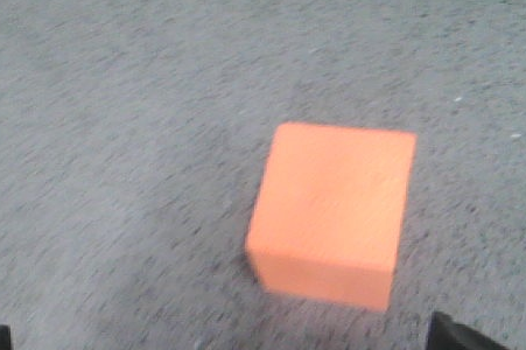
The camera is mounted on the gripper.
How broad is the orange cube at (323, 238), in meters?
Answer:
roughly 0.058m
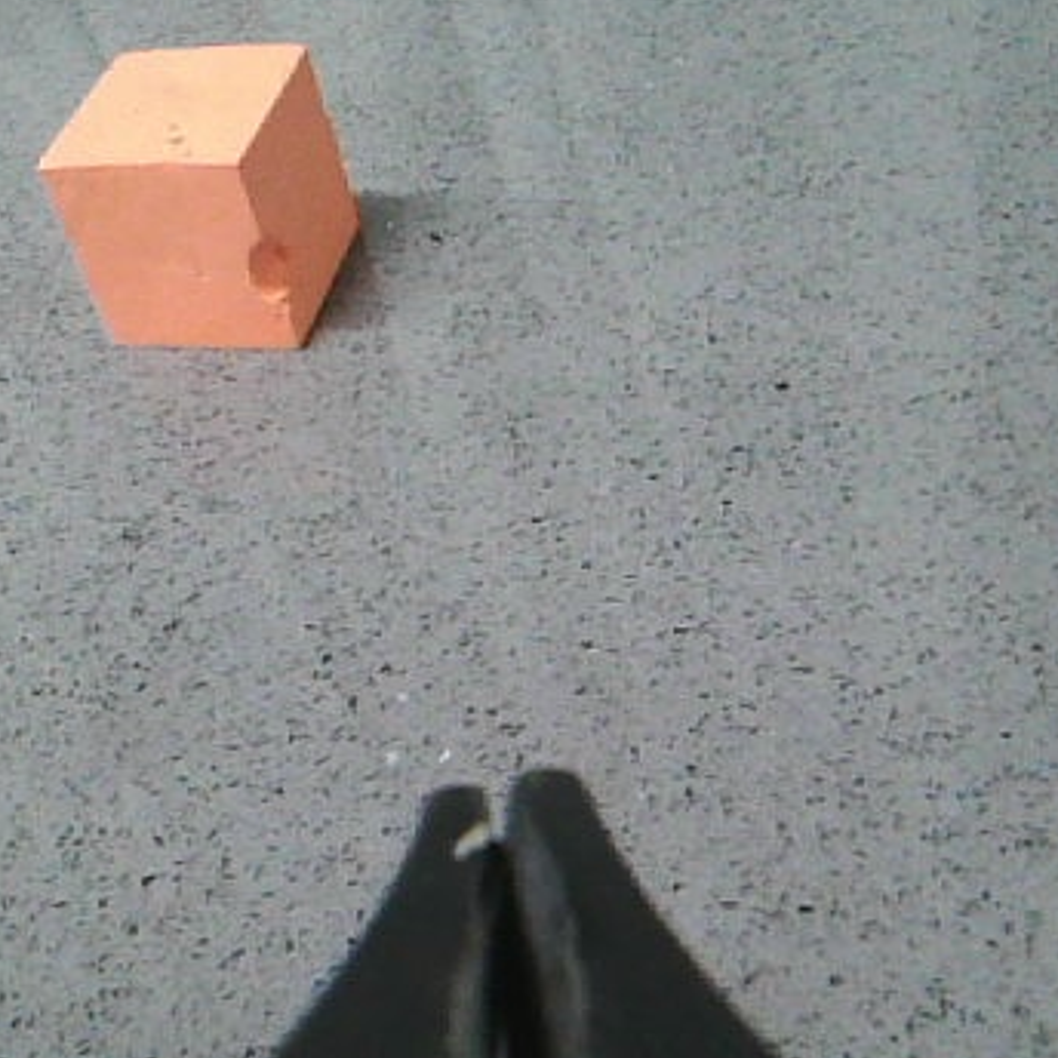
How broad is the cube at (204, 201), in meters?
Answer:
roughly 0.084m
